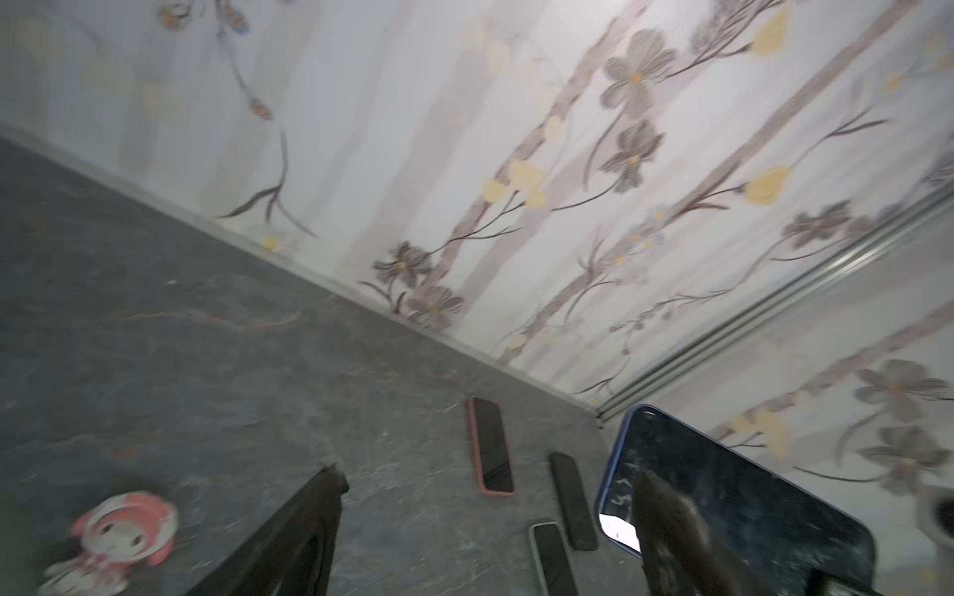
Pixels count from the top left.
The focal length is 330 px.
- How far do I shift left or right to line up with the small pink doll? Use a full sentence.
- The sideways correction needed to align the end effector with the small pink doll is 9.9 inches left.
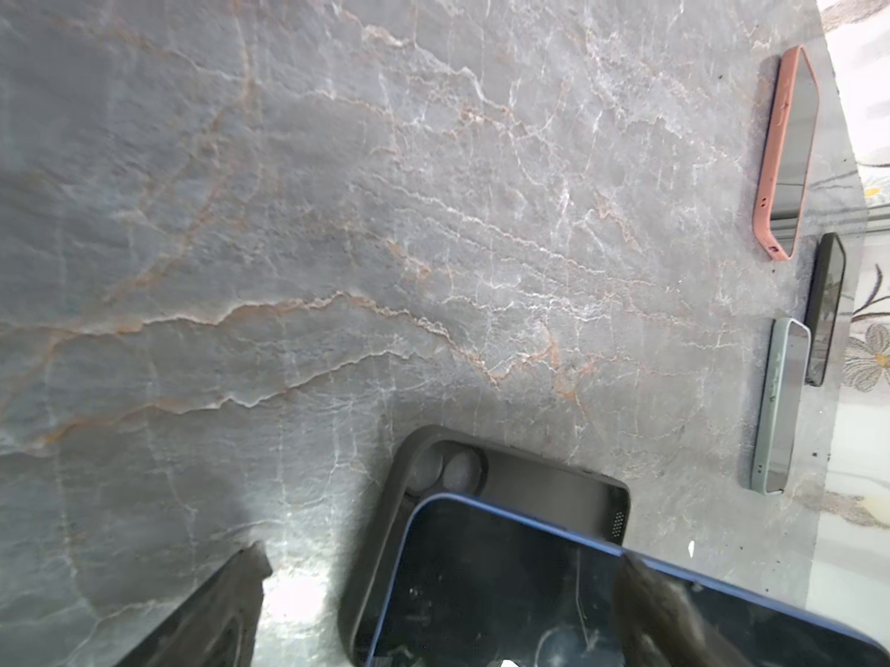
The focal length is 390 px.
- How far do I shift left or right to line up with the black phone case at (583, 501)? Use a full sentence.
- The sideways correction needed to align the end effector with the black phone case at (583, 501) is 2.8 inches right.
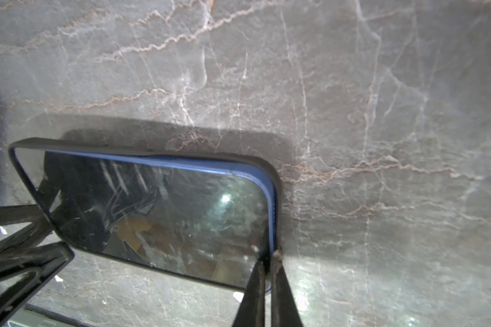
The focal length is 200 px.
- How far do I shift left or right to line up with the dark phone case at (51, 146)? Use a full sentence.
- The sideways correction needed to align the end effector with the dark phone case is 4.5 inches left.
